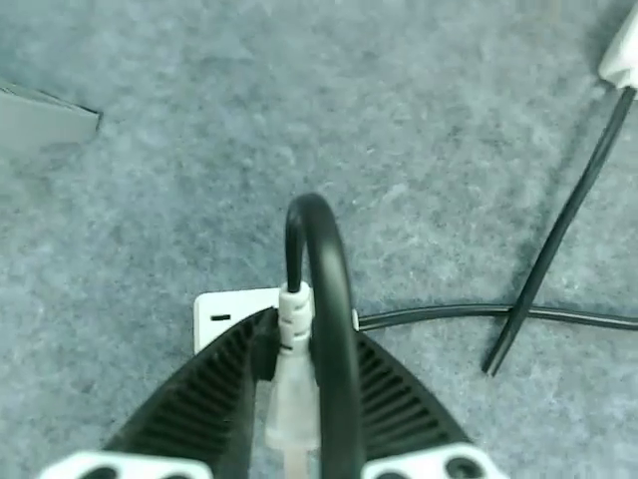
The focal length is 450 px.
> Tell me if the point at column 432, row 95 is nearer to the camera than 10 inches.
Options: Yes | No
Yes
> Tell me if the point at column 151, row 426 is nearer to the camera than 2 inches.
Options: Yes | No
No
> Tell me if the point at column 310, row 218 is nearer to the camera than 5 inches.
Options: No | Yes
Yes
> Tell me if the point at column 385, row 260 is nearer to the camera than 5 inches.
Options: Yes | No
No
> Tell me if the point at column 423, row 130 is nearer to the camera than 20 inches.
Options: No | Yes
Yes
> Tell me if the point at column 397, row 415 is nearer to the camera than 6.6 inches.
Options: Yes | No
Yes
